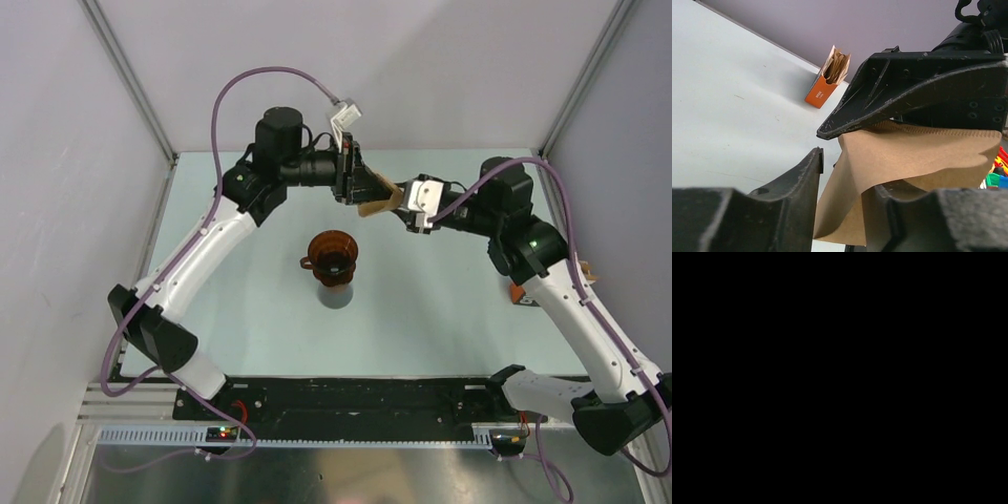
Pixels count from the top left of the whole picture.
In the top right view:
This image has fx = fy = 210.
[INFO] TCP to the orange printed bag at <827, 84> along tool axis: 36.0 cm
[INFO] sideways alignment to the orange printed bag at <827, 84>: 3.6 cm left
